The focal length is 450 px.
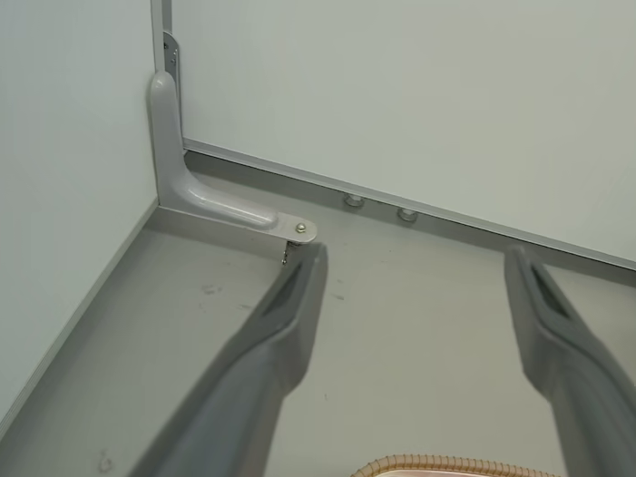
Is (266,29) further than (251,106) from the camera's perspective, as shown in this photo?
No

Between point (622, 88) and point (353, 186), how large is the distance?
0.405 m

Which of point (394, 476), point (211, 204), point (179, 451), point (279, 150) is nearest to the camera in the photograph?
point (179, 451)

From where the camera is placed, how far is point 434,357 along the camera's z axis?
604 mm

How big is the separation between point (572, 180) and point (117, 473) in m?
0.679

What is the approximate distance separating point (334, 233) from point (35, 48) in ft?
1.569

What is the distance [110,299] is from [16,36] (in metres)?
0.358

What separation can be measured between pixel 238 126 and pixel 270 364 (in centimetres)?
62.4

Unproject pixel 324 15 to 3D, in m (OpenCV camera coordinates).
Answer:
(0.008, -0.267, 0.530)

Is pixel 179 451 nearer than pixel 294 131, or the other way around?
pixel 179 451

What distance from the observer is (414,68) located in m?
0.552

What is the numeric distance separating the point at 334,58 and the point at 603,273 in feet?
2.159

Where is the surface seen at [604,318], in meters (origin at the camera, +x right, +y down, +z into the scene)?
(0.507, 0.144, 0.707)

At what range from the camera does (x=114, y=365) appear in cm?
53.7

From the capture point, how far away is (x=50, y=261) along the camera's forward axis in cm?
41.5

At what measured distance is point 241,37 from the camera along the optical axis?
57.1cm

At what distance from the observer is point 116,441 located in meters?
0.485

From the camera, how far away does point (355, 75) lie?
57.5 cm

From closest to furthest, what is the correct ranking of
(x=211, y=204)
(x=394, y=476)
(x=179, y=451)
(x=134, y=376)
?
(x=179, y=451) < (x=394, y=476) < (x=134, y=376) < (x=211, y=204)

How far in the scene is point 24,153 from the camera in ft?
1.128

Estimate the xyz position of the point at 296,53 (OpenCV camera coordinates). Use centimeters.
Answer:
(-2.6, -23.6, 57.2)

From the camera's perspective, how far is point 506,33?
0.496 m
